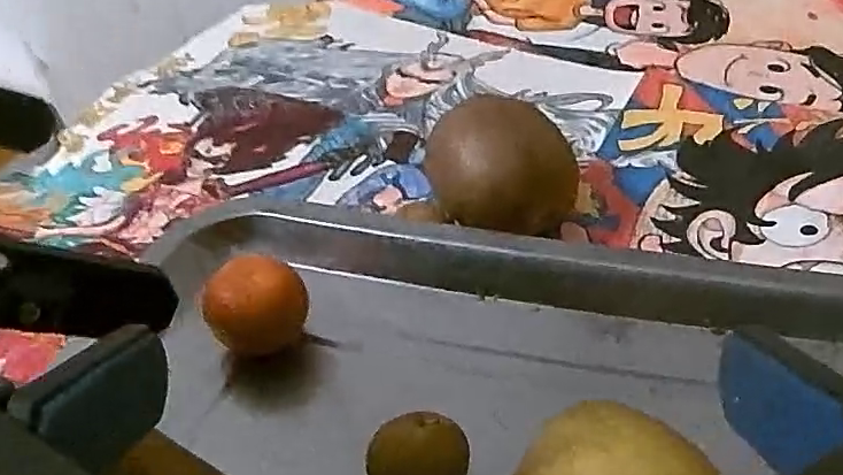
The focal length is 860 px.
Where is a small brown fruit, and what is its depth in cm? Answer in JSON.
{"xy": [419, 461], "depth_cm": 21.2}
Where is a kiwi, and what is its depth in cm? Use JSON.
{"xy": [503, 168], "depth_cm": 31.8}
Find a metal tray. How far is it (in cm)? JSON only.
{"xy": [549, 254], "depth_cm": 29.0}
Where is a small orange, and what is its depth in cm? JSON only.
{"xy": [256, 303], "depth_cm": 26.3}
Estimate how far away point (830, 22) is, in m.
0.49
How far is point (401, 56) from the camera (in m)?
0.48
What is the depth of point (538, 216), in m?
0.32
